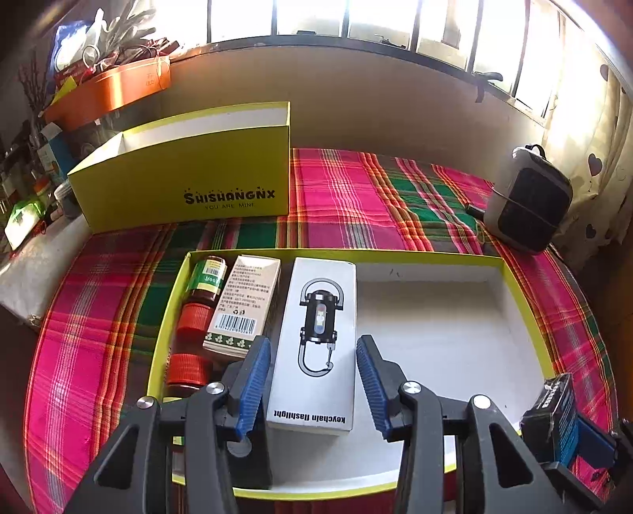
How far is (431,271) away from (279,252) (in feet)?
0.41

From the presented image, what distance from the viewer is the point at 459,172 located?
1.273 ft

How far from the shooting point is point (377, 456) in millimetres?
112

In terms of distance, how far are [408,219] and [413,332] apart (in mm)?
140

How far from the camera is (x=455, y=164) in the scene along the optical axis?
45.5 cm

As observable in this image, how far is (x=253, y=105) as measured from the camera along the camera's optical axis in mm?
258

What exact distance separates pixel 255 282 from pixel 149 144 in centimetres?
31.4

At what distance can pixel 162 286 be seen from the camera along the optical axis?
0.18 m

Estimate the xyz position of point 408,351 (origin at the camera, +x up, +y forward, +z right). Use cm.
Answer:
(-5.2, 15.8, 6.7)

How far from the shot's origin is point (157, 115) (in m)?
0.36

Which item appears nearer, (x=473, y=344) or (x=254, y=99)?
(x=473, y=344)

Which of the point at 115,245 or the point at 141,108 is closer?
the point at 115,245

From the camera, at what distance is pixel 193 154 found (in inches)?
6.97

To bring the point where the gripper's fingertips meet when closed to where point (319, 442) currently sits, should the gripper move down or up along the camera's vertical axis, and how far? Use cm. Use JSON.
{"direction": "down", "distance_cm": 6.1}

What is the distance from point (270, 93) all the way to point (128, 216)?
364 millimetres

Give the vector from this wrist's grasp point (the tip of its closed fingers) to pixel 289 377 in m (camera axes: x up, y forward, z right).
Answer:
(-0.014, -0.019, -0.012)

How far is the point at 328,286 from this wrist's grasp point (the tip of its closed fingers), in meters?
0.03

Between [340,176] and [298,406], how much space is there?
0.29 metres

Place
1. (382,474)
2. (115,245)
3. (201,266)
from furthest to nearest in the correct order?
(115,245) > (201,266) > (382,474)

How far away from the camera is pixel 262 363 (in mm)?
102

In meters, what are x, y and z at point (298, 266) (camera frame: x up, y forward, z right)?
(0.007, 0.151, -0.009)

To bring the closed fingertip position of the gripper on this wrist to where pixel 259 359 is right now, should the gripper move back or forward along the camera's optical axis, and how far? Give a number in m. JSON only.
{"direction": "back", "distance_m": 0.032}

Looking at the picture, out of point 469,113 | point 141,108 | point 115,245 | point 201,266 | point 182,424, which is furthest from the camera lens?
point 469,113

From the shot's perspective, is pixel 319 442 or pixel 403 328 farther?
pixel 403 328

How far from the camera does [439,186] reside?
0.33m

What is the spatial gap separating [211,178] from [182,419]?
203mm

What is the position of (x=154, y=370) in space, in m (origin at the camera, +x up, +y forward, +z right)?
(-0.051, 0.106, -0.088)
